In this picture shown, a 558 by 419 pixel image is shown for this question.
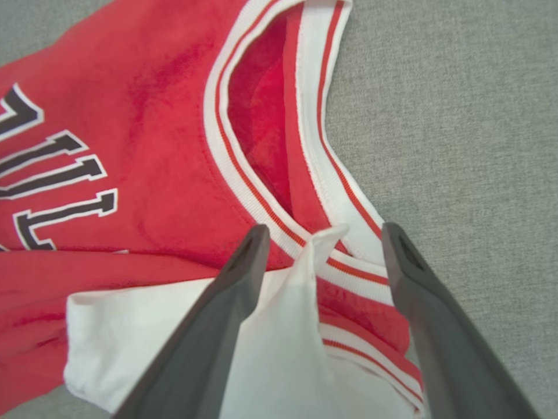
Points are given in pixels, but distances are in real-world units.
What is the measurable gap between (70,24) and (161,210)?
0.425 ft

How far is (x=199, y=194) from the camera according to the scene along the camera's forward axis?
146 millimetres

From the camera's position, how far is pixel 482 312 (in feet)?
0.45

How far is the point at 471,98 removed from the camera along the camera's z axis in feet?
0.44

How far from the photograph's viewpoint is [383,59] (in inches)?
5.56

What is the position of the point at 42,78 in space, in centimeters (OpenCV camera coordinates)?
(-10.0, -5.5, 12.8)

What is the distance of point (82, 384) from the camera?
127 mm

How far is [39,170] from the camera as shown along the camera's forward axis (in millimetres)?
152

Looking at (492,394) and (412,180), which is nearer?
(492,394)

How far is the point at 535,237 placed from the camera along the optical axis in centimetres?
13.0

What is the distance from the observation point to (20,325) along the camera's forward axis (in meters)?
0.16

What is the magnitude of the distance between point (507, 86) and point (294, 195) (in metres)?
0.12

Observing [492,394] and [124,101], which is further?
[124,101]

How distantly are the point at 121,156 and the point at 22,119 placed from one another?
0.131ft

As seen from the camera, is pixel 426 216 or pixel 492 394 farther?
pixel 426 216

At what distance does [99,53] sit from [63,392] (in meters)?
0.19

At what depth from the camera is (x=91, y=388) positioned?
0.13m

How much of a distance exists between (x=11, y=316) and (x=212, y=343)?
150 mm

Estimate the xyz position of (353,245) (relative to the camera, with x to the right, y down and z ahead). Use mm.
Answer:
(36, 17, 134)

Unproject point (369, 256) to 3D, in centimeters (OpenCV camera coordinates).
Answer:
(4.3, 2.3, 13.3)

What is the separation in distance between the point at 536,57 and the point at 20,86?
243 millimetres
